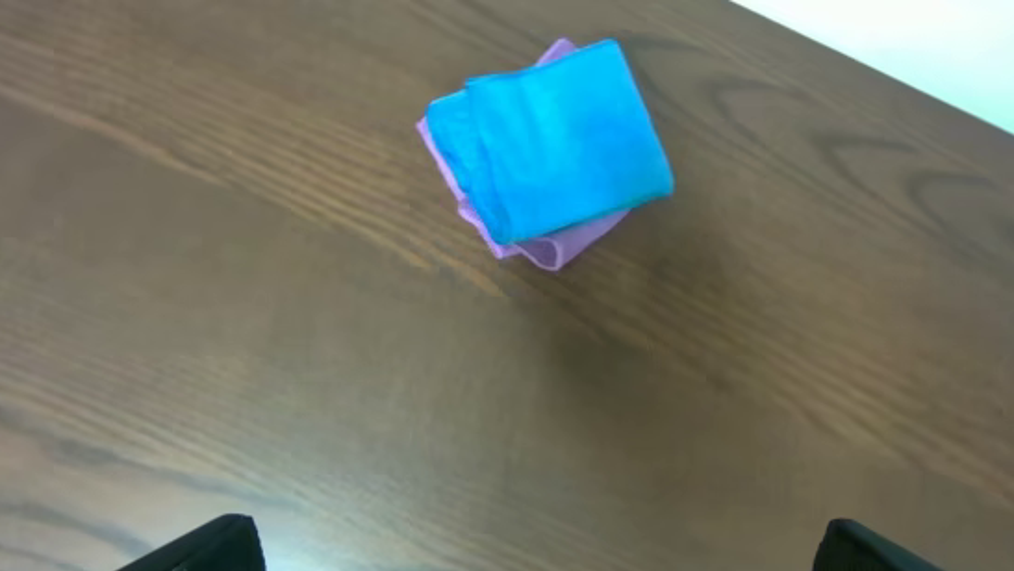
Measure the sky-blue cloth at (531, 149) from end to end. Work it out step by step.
Real size ≈ 14.5 cm
Endpoints: (455, 173), (648, 113)
Apparent size = √((648 − 455)² + (173 − 113)²) = 202 px
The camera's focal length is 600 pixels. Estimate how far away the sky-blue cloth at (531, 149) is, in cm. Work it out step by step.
Depth = focal length × real size / apparent size = 600 × 14.5 / 202 = 43.1 cm
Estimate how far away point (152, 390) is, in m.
0.38
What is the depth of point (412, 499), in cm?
39.9
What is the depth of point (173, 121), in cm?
42.5
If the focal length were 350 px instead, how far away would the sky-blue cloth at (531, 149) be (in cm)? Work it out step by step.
Depth = focal length × real size / apparent size = 350 × 14.5 / 202 = 25.1 cm
